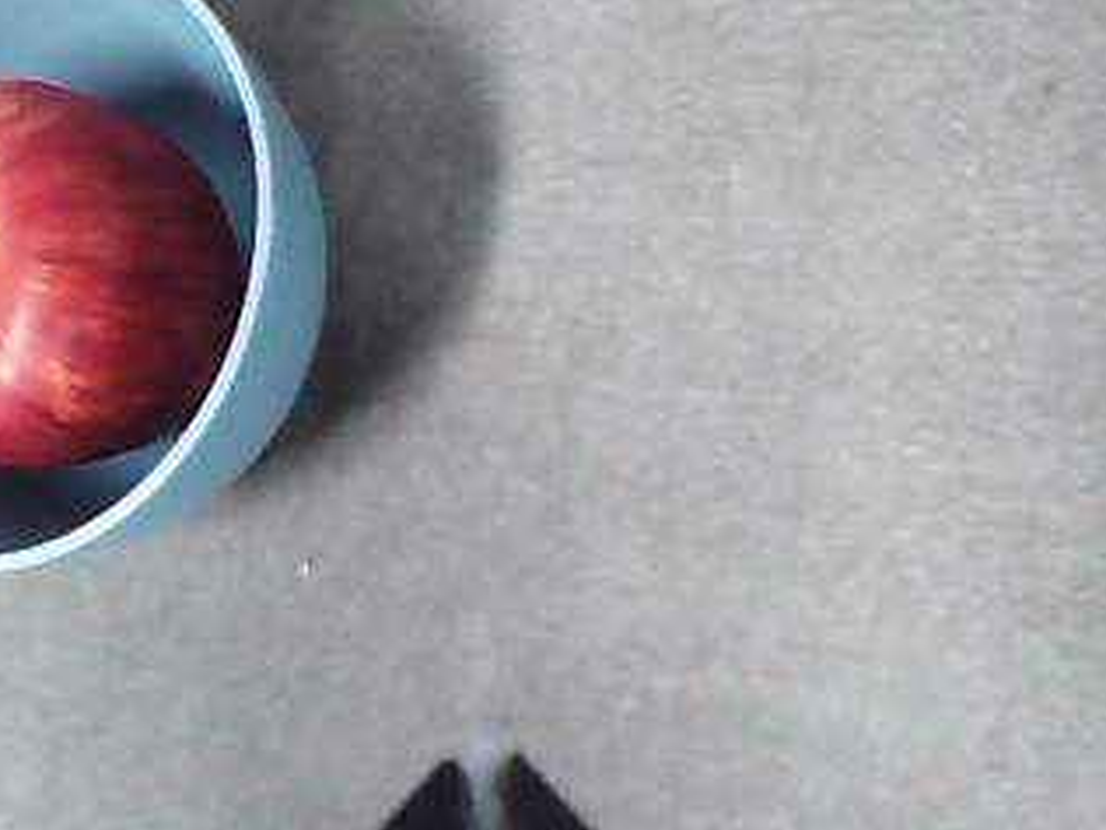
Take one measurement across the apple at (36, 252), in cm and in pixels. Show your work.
Real size ≈ 7.0 cm
Edges: (36, 82), (36, 464)
Apparent size = 464 - 82 = 382 px
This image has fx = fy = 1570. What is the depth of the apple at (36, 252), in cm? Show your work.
Distance from the camera = focal length · real size / apparent size = 1570 · 7.0 / 382 = 28.8 cm
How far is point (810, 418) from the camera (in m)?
0.286
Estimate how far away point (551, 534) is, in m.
0.303
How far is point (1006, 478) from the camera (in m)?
0.271
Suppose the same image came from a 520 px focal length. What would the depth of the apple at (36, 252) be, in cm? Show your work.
Distance from the camera = focal length · real size / apparent size = 520 · 7.0 / 382 = 9.5 cm
